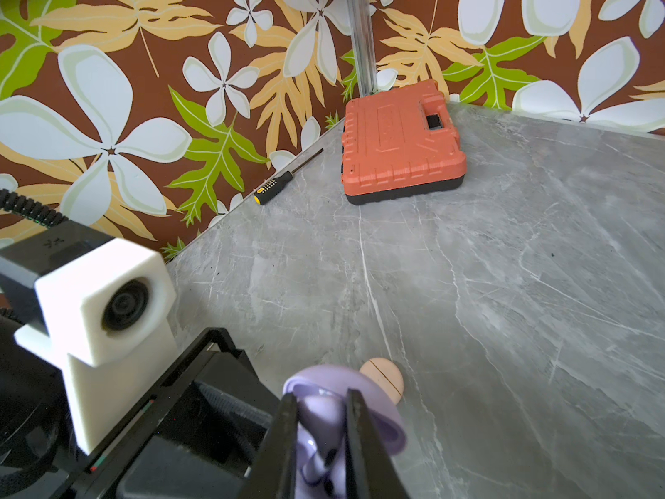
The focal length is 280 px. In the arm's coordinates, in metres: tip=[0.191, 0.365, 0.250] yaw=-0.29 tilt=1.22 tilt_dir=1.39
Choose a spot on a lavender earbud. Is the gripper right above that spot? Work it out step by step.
Lavender earbud: pixel (317, 415)
Spot straight below the gripper: (322, 413)
Error right in the picture ~ -0.001 m
Error up in the picture ~ 0.000 m
Picture right, in the arm's axes = (cos(yaw), sin(yaw)) = (cos(-0.29), sin(-0.29)) = (0.958, -0.286)
Picture up, in the arm's axes = (-sin(yaw), cos(yaw)) = (0.286, 0.958)
Move = error right * picture right + error up * picture up = -0.001 * (0.958, -0.286) + 0.000 * (0.286, 0.958) = (-0.001, 0.000) m
New position = tip + move = (0.191, 0.365) + (-0.001, 0.000) = (0.190, 0.365) m
Distance to move = sqrt((-0.001)**2 + 0.000**2) = 0.001 m
Lined up (within 0.02 m)? 0.001 < 0.02, so yes
